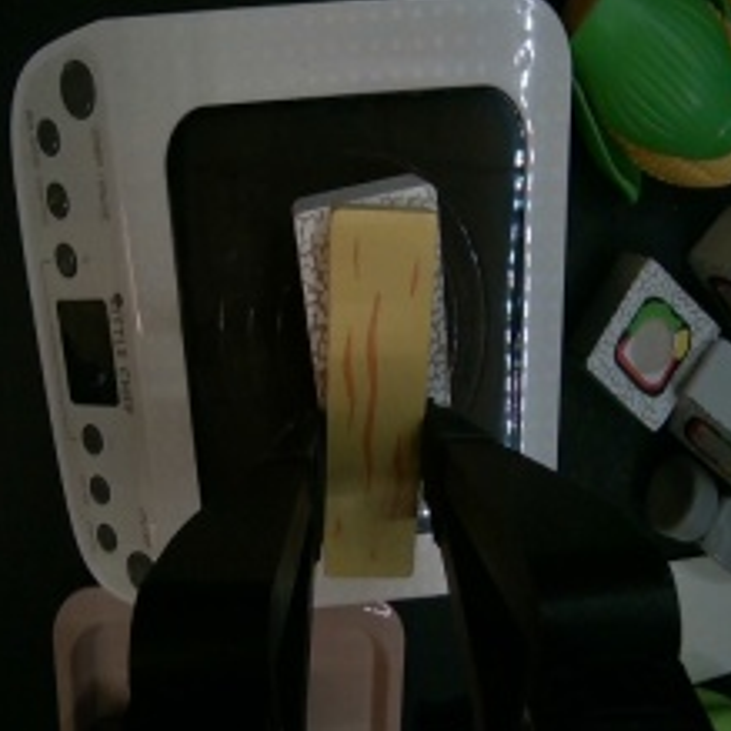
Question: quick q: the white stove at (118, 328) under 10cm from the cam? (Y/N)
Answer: N

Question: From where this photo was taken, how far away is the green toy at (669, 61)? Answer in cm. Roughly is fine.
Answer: 16cm

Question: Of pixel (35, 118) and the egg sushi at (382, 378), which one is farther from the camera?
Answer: pixel (35, 118)

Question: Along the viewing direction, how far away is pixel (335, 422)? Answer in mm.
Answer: 128mm

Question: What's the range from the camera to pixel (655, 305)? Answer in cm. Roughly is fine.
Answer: 20cm

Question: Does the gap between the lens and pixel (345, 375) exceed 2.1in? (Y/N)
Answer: Y

